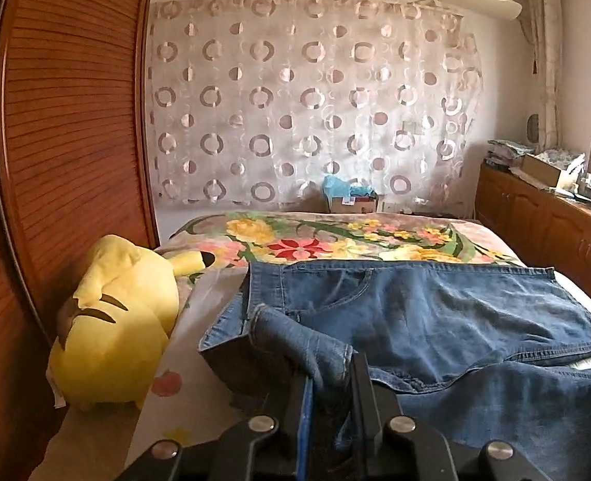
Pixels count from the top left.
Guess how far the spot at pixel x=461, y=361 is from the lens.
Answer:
0.275 metres
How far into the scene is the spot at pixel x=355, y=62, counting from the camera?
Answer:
1.746 metres
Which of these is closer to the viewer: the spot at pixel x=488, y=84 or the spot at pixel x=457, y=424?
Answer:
the spot at pixel x=457, y=424
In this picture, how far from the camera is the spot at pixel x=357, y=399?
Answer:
0.079 metres
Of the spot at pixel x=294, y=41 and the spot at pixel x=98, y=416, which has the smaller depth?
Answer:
the spot at pixel x=98, y=416
